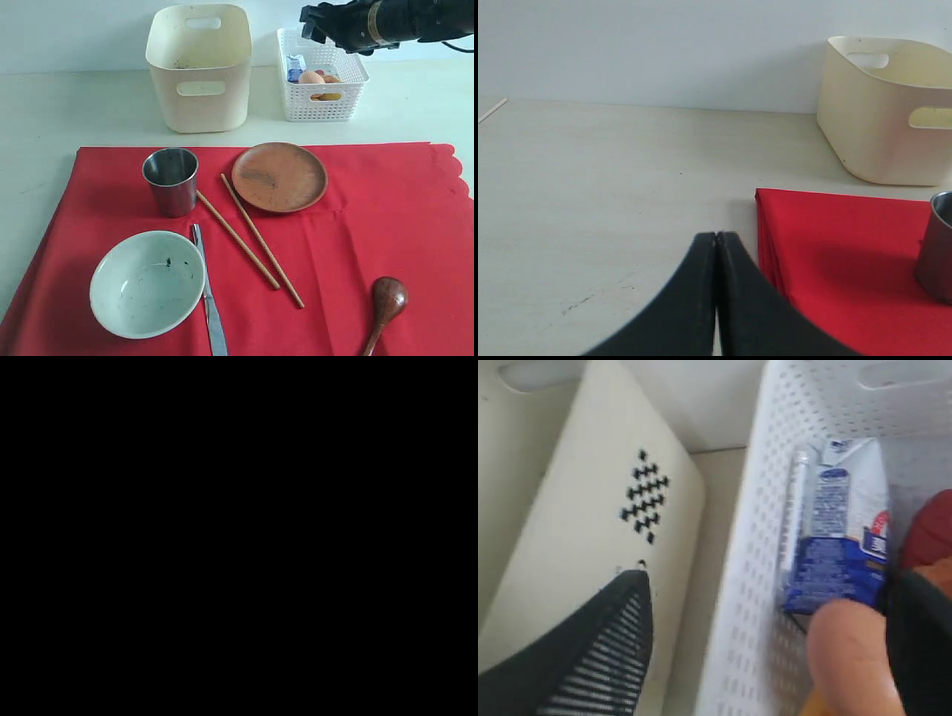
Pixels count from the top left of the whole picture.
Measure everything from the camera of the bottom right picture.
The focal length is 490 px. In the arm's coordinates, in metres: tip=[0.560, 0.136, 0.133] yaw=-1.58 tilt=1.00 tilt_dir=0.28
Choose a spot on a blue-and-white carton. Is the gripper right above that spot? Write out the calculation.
Blue-and-white carton: pixel (835, 538)
Spot straight below the gripper: (862, 679)
Gap right in the image ≈ -0.011 m
Gap up in the image ≈ 0.070 m
Image right, in the arm's axes = (cos(yaw), sin(yaw)) = (cos(-1.58), sin(-1.58)) = (-0.009, -1.000)
Image up, in the arm's axes = (-sin(yaw), cos(yaw)) = (1.000, -0.009)
Move = gap right × image right + gap up × image up = -0.011 × (-0.009, -1.000) + 0.070 × (1.000, -0.009) = (0.070, 0.010) m
Goal = tip + move = (0.560, 0.136) + (0.070, 0.010) = (0.630, 0.146) m
Distance to move = √(0.070² + 0.010²) = 0.071 m
Lined up (within 0.02 m)? 0.071 ≥ 0.02, so no
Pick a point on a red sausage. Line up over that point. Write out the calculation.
Red sausage: pixel (935, 529)
Spot straight below the gripper: (862, 679)
Gap right in the image ≈ 0.036 m
Gap up in the image ≈ 0.077 m
Image right, in the arm's axes = (cos(yaw), sin(yaw)) = (cos(-1.58), sin(-1.58)) = (-0.009, -1.000)
Image up, in the arm's axes = (-sin(yaw), cos(yaw)) = (1.000, -0.009)
Move = gap right × image right + gap up × image up = 0.036 × (-0.009, -1.000) + 0.077 × (1.000, -0.009) = (0.077, -0.037) m
Goal = tip + move = (0.560, 0.136) + (0.077, -0.037) = (0.637, 0.099) m
Distance to move = √(0.077² + (-0.037)²) = 0.085 m
Lined up already (within 0.02 m)? 0.085 ≥ 0.02, so no
